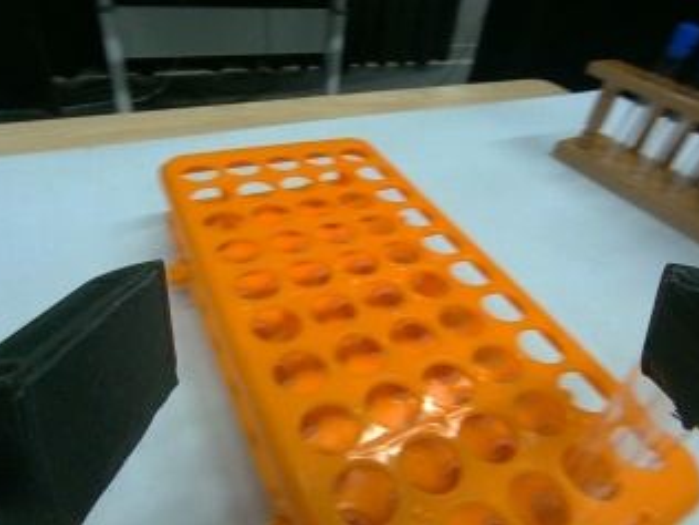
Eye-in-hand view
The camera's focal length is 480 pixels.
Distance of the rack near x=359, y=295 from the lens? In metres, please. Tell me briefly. Around 0.192 metres.
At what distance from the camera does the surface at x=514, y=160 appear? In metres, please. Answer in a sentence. I'd say 0.417 metres.
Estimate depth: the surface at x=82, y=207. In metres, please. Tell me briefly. 0.294 metres or so.
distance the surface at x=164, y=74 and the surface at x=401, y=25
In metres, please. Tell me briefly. Around 1.150 metres.
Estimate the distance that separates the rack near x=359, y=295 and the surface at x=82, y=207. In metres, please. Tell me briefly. Best guess: 0.200 metres.
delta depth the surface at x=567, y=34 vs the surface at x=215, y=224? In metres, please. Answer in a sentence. It's 0.993 metres farther away.
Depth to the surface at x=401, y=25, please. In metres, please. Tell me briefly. About 2.360 metres.
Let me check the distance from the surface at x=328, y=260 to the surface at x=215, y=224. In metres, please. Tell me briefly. Best guess: 0.059 metres.
